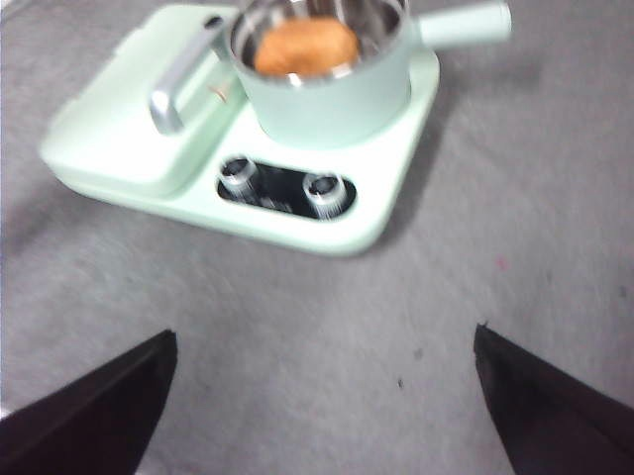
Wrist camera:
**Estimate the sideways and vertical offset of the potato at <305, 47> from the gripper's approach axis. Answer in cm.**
1.6 cm left; 8.4 cm up

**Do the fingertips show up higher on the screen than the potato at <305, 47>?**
No

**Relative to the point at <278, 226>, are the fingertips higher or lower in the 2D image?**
Lower

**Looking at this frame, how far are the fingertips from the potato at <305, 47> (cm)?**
Approximately 30.3 cm

